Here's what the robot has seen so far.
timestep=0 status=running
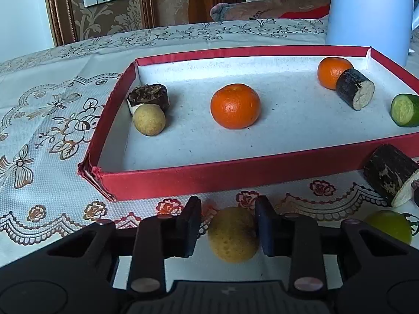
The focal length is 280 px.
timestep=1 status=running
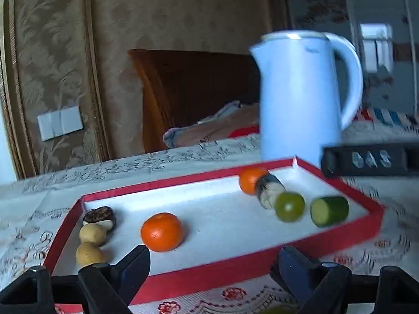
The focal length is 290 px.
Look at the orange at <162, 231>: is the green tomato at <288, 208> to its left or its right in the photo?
right

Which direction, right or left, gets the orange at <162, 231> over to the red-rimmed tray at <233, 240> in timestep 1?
right

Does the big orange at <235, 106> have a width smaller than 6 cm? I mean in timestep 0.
yep

